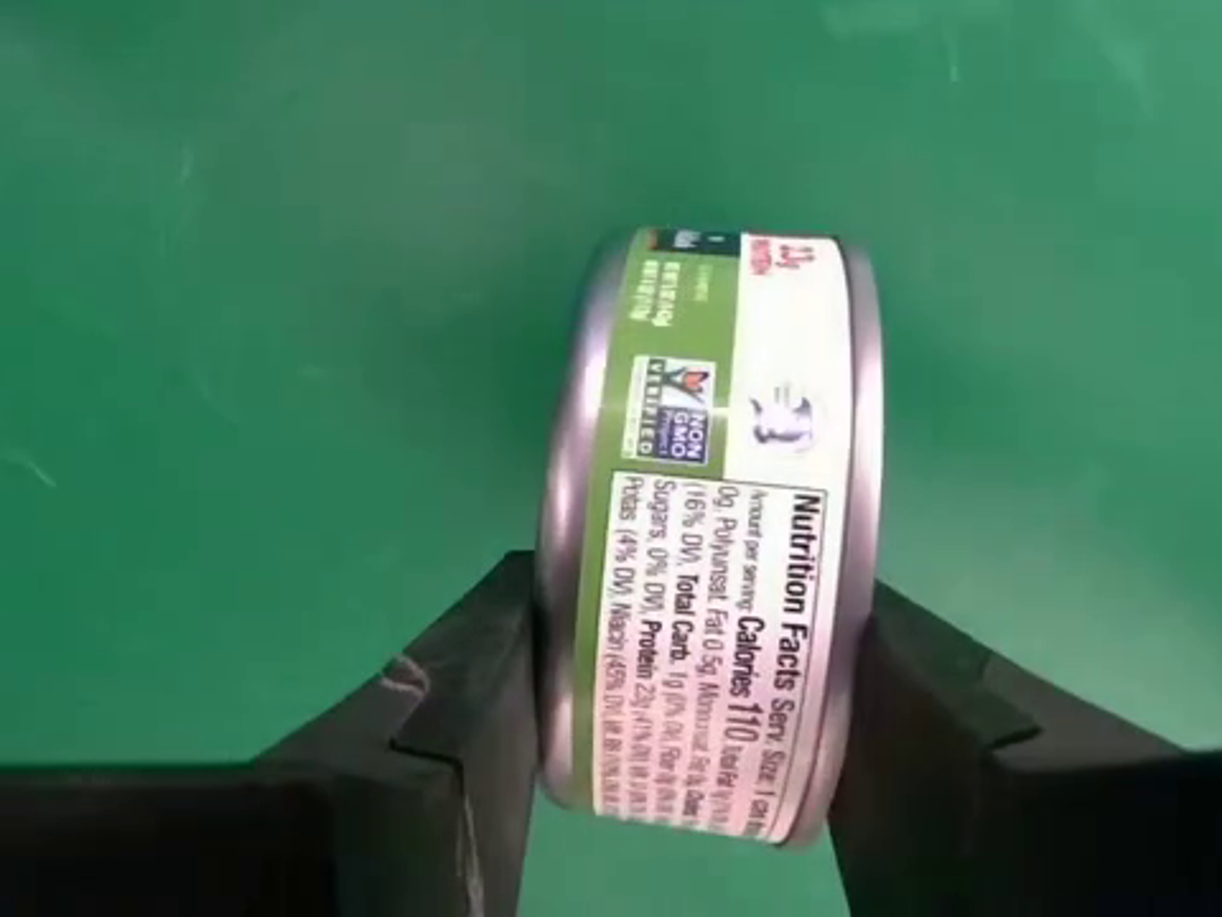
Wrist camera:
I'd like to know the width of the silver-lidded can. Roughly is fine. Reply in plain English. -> For the silver-lidded can, the width is 3 centimeters.
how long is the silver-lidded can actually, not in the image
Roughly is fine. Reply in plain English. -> In real life, the silver-lidded can is about 7 centimeters long.
